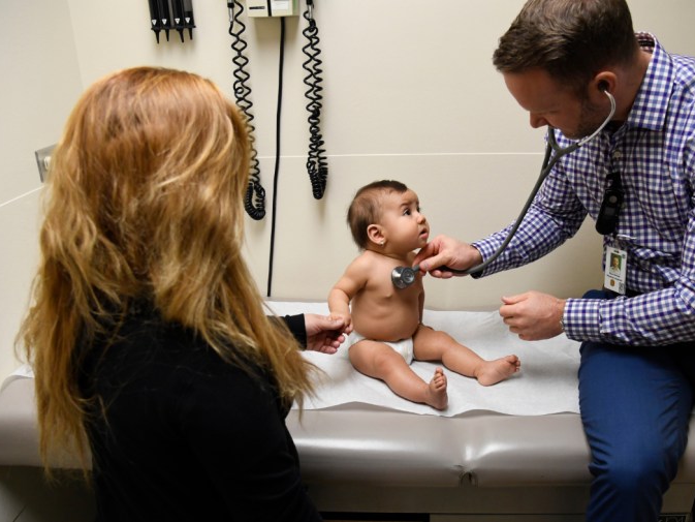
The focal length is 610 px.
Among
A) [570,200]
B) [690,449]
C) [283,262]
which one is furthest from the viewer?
[283,262]

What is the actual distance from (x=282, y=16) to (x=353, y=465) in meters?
1.10

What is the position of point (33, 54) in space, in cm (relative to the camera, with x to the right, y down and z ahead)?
(-75, -49, 152)

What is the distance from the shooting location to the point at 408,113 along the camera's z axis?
1.66m

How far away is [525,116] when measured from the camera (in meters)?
1.63

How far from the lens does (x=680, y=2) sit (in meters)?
1.49

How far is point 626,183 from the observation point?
123cm

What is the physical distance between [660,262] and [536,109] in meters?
0.42

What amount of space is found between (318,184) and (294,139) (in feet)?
0.47

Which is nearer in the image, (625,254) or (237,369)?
(237,369)

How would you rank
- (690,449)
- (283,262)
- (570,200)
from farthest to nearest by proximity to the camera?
(283,262) > (570,200) > (690,449)

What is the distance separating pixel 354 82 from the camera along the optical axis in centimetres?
165

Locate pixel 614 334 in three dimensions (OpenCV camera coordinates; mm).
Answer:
(538, 147, 1205)

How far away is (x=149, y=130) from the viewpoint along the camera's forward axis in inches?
30.6

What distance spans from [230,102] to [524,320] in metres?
0.75

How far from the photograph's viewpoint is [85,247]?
2.57ft

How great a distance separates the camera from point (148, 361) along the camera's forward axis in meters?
0.79

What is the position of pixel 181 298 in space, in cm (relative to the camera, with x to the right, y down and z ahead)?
(-21, 5, 78)

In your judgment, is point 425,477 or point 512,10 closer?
point 425,477

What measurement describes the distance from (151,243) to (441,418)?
0.73 metres

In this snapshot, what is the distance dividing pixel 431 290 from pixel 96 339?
1163 mm

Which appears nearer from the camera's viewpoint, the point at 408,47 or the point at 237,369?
the point at 237,369

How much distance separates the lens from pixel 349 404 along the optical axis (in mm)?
1313
